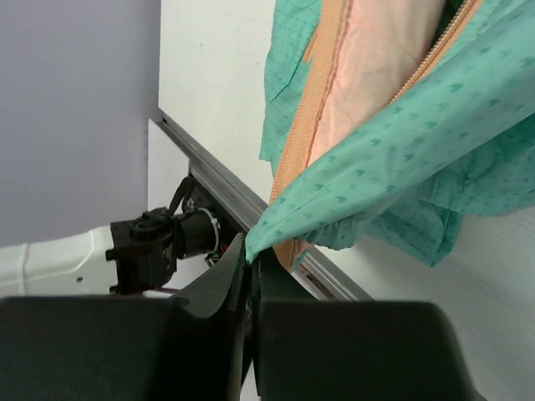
Input: Should the hand be moved left or right to match up with the metal rail located at (225, 196)?
Output: left
Input: How much further along its pointing direction must the tool tip go to reach the level of the metal rail located at (225, 196)? Roughly is fine.
Output: 214 mm
